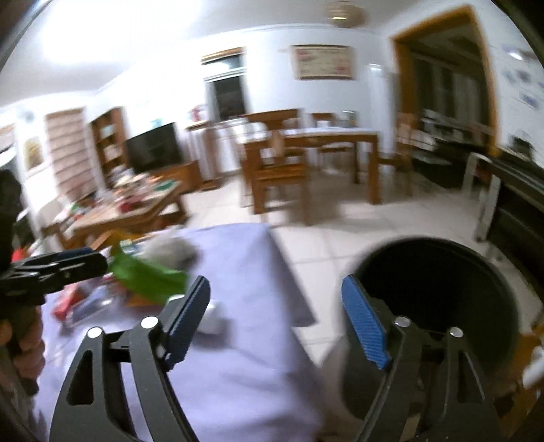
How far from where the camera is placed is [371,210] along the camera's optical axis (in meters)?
1.951

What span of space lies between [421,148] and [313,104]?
183.5cm

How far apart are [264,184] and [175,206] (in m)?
1.307

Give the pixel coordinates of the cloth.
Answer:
[245,340]

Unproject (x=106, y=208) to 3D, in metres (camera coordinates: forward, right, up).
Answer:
(1.831, -1.899, 0.214)

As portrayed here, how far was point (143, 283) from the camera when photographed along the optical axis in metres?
0.215

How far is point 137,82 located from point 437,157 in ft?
16.314

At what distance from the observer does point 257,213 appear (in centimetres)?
219.3

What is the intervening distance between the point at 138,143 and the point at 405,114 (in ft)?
13.358

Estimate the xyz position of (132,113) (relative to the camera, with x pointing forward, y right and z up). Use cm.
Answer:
(283.4, -263.3, 212.1)

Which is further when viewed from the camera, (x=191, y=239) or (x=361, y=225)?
(x=361, y=225)

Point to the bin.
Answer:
[442, 292]

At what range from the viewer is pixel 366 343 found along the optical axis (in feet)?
0.239

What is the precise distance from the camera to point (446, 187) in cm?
220.6

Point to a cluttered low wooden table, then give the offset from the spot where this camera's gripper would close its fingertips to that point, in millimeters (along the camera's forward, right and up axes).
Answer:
(125, 207), offset (1423, -1335, 212)

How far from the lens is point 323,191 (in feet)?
8.236

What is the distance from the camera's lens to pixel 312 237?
1685mm

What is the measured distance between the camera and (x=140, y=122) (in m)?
2.949

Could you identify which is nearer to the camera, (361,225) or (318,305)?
(318,305)

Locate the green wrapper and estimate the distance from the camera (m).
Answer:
(146, 275), 0.217 m
